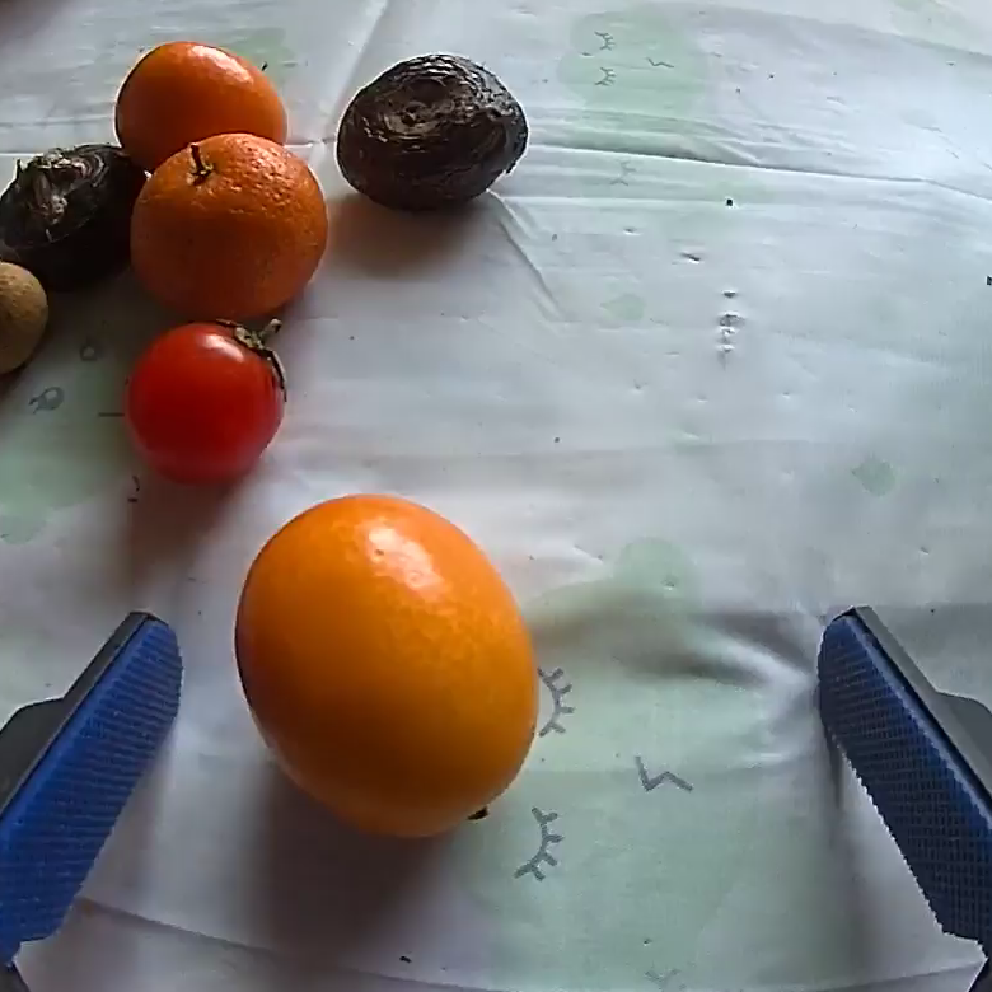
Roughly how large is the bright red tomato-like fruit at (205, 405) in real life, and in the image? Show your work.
True size ≈ 2.7 cm
Edge pixels: (205, 323), (205, 482)
Size in pixels = 482 - 323 = 159 px
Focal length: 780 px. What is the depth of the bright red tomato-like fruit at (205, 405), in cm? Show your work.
Distance = focal length * true size / size in pixels = 780 * 2.7 / 159 = 13.2 cm
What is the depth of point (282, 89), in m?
0.207
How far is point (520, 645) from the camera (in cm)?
9.1
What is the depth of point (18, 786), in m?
0.065
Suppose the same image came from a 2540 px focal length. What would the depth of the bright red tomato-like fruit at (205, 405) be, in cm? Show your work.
Distance = focal length * true size / size in pixels = 2540 * 2.7 / 159 = 43.1 cm
